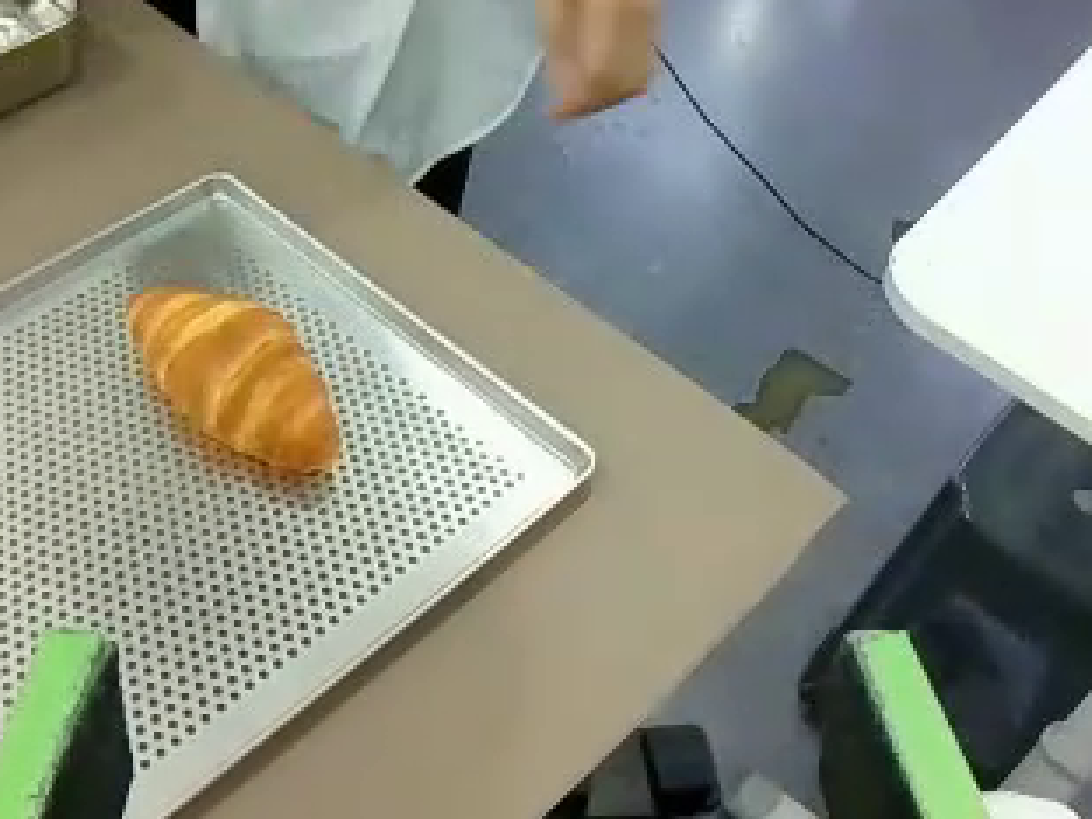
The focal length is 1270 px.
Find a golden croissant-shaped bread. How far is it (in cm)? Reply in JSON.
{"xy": [236, 369], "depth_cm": 59.6}
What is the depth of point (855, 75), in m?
2.49
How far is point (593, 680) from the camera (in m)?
0.54
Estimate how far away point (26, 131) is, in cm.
78.9
